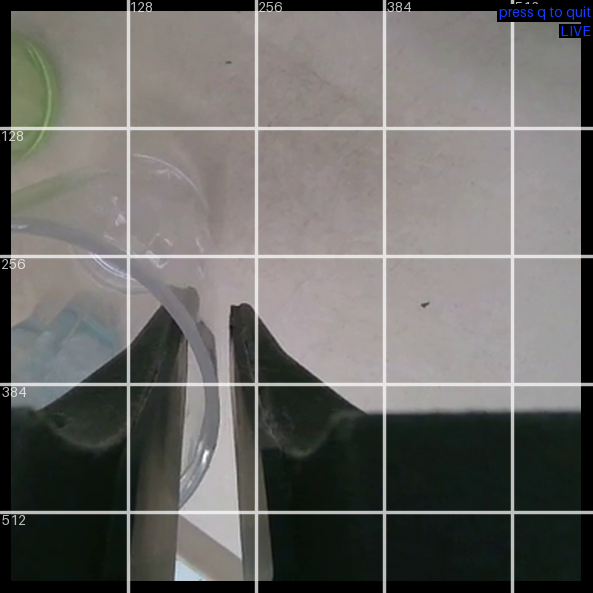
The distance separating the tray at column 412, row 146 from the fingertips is twelve centimetres.
